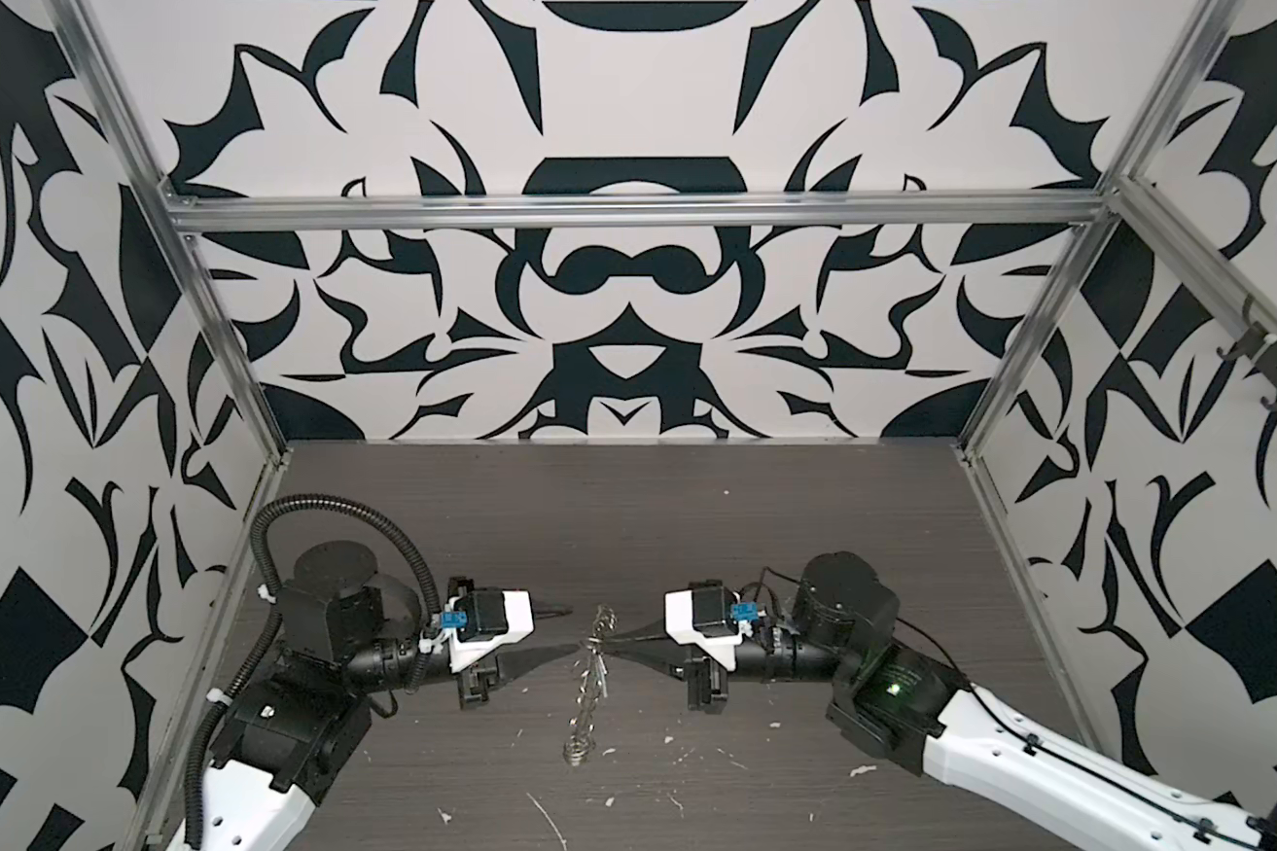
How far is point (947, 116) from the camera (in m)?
0.874
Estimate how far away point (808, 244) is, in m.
1.007
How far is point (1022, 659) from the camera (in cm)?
100.2
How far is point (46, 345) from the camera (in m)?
0.758
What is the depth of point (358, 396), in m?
1.193
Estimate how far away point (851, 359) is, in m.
1.154
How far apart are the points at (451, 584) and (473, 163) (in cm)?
59.2
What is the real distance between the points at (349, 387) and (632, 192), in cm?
53.5
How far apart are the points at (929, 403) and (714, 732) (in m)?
0.672
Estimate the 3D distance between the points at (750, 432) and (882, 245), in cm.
36.5
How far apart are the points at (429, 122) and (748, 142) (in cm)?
38.4
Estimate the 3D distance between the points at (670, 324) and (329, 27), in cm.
56.0
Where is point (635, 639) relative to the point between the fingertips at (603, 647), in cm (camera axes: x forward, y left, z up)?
-1.6, -2.6, 0.9
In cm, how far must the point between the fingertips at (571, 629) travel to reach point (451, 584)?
11.0
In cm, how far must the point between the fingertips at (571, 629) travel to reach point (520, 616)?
11.2
